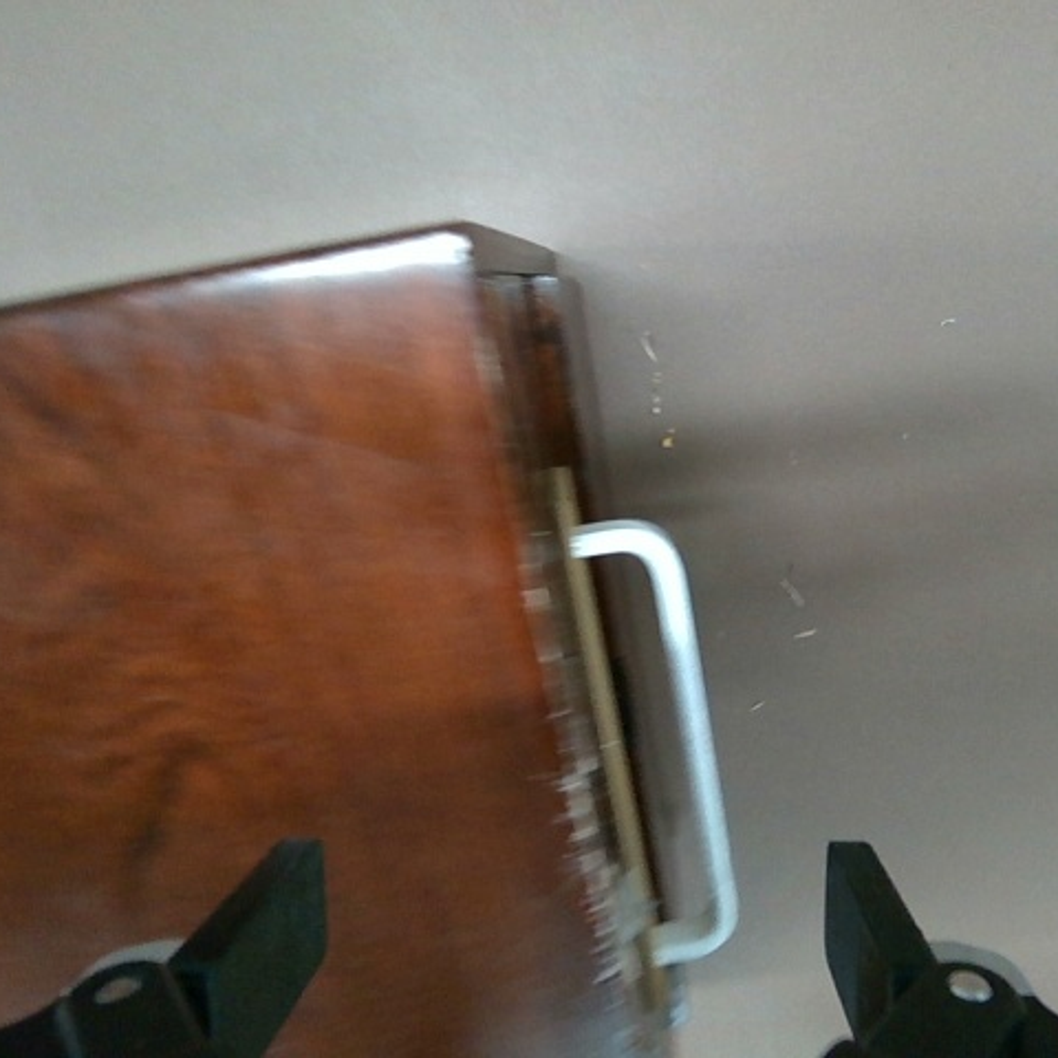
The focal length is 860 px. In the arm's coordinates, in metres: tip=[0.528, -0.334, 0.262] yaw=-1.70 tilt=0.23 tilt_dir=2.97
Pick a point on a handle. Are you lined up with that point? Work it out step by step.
Handle: pixel (684, 937)
Spot straight below the gripper: (597, 652)
Error right in the picture ≈ 0.027 m
Error up in the picture ≈ -0.130 m
Picture right, in the arm's axes = (cos(yaw), sin(yaw)) = (cos(-1.70), sin(-1.70)) = (-0.129, -0.992)
Picture up, in the arm's axes = (-sin(yaw), cos(yaw)) = (0.992, -0.129)
Move = error right × picture right + error up × picture up = 0.027 × (-0.129, -0.992) + (-0.130) × (0.992, -0.129) = (-0.132, -0.010) m
Target = tip + move = (0.528, -0.334) + (-0.132, -0.010) = (0.396, -0.344) m
Length of the move = √((-0.132)² + (-0.010)²) = 0.132 m
Lined up (within 0.02 m)? 0.132 ≥ 0.02, so no
